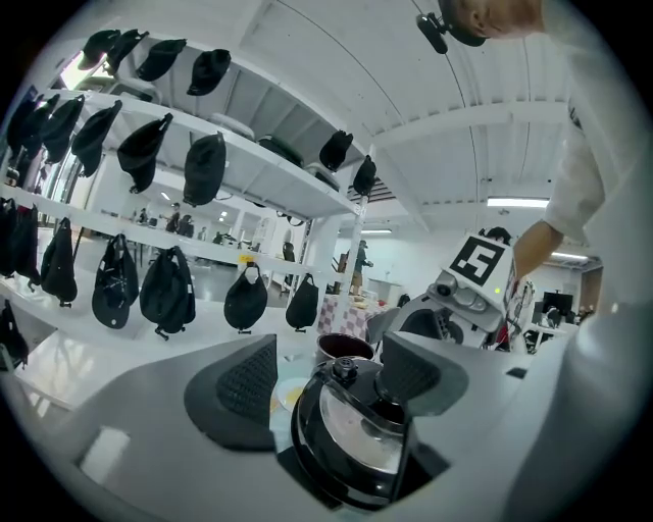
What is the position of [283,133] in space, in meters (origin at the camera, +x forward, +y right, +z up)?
(0.870, -0.317, 0.875)

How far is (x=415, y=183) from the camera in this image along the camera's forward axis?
246.6 cm

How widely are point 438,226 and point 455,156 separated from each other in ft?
8.905

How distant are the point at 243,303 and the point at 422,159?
2.740m

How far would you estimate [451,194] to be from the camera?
7.733 feet

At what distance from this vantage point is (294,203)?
1.053m

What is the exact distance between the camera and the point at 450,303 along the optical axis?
159 mm

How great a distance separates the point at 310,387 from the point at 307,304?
48.5 centimetres

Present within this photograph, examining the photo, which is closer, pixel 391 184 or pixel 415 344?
pixel 415 344

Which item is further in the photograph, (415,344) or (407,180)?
(407,180)

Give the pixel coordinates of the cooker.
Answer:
(352, 450)

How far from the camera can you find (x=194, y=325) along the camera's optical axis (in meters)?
0.553

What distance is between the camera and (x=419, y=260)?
401.5 cm

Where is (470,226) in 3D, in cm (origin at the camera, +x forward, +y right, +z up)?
(314.8, 371.9, 84.3)

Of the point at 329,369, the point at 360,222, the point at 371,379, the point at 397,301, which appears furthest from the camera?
the point at 397,301

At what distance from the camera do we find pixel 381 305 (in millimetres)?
1616

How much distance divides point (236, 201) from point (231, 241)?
1354 mm

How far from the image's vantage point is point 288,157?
77.3 cm
